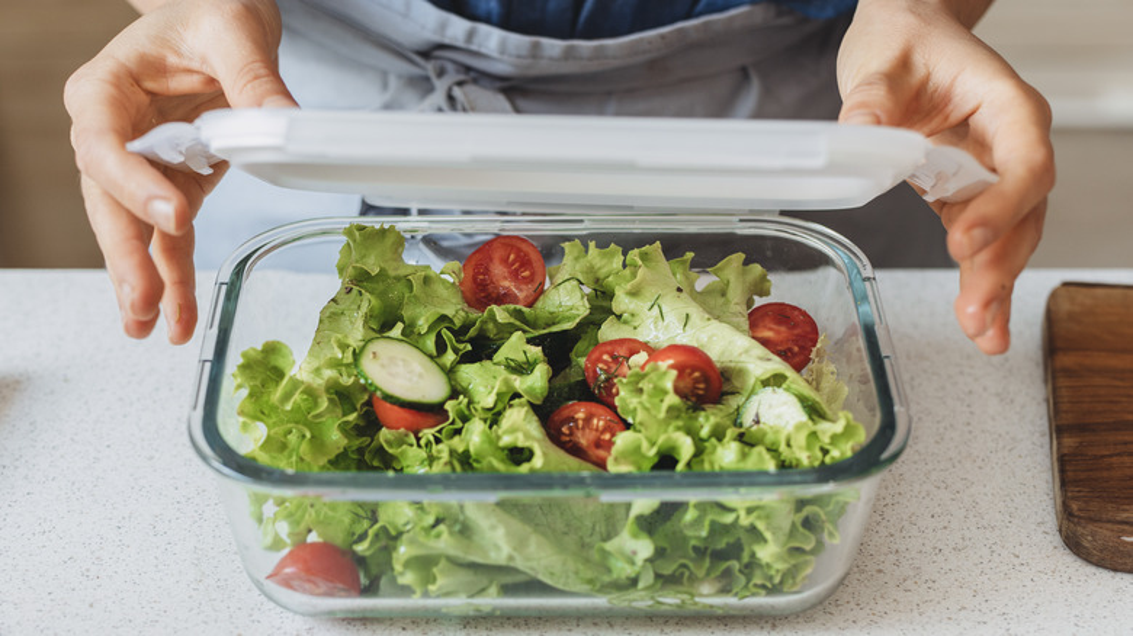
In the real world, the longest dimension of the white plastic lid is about 253 millimetres.
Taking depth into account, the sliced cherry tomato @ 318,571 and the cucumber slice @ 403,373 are 72 millimetres apart.
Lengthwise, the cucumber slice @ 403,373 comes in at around 33 millimetres.
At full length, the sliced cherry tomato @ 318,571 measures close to 26 millimetres.
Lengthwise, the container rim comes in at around 208 millimetres.
